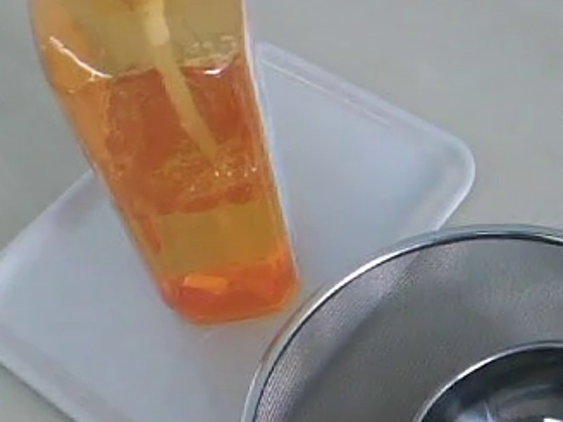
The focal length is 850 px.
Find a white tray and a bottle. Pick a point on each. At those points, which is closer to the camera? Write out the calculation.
White tray: at (66, 307), depth ≈ 47.9 cm
Bottle: at (138, 19), depth ≈ 29.9 cm
Comparison: 29.9 < 47.9
Answer: bottle
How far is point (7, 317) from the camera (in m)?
0.478
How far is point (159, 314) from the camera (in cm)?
47.2
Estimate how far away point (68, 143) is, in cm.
54.7
